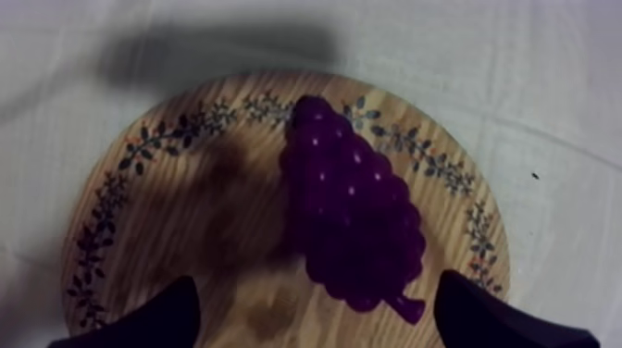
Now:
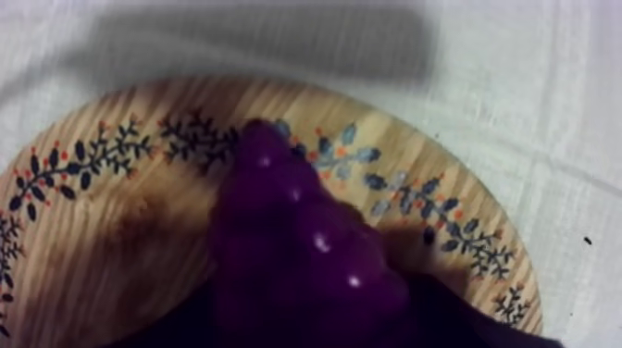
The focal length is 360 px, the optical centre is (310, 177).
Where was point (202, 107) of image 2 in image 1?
[271, 89]
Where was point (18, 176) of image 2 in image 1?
[129, 143]
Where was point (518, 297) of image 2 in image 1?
[482, 210]
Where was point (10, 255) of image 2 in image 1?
[115, 206]
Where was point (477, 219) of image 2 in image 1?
[445, 154]
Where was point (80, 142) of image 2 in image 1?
[183, 115]
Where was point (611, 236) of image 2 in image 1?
[555, 173]
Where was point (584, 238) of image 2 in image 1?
[532, 173]
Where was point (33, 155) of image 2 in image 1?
[143, 127]
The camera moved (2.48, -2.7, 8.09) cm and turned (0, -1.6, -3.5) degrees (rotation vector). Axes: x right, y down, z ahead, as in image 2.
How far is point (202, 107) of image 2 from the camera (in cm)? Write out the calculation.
In image 1: (271, 89)
Lens distortion: small
Without the rotation = (271, 89) rotated by (0, 1.6, 3.5) degrees = (287, 87)
Parallax in x = 287 − 202 = 85 px
Pixels from centre = 287 − 310 = -23 px
Depth = (focal length × move right − pixels from centre × move ahead) / parallax = (360 × 2.48 − (-23) × 8.09) / 85 = (892.8 − (-186.07)) / 85 = 1078.87 / 85 = 12.7 cm
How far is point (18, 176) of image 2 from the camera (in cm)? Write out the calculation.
In image 1: (129, 143)
Lens distortion: too large to triangulate
Depth by eye ≈ 12.0 cm
